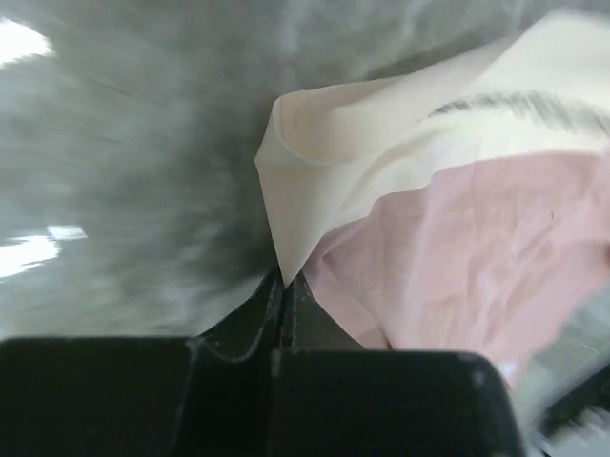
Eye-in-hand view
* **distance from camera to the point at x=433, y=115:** 15 cm.
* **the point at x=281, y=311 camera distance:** 10 cm.
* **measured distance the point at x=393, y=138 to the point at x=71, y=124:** 11 cm.
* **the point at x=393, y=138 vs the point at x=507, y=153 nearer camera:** The point at x=393, y=138.
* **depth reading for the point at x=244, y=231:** 15 cm.
